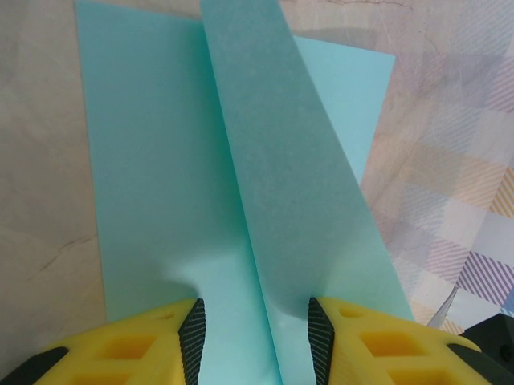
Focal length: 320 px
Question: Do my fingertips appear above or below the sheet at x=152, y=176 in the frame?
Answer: Below

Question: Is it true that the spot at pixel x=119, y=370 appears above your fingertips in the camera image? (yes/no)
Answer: No

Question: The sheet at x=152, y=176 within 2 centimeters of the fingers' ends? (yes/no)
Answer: No

